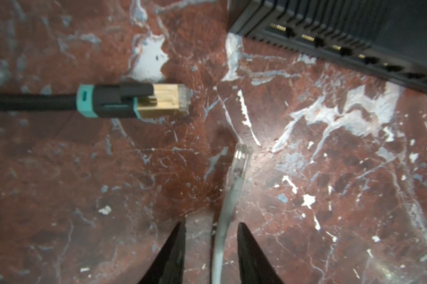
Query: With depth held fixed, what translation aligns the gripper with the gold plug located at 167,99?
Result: 1.8cm left, then 7.2cm up
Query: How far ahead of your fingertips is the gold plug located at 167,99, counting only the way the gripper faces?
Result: 0.8cm
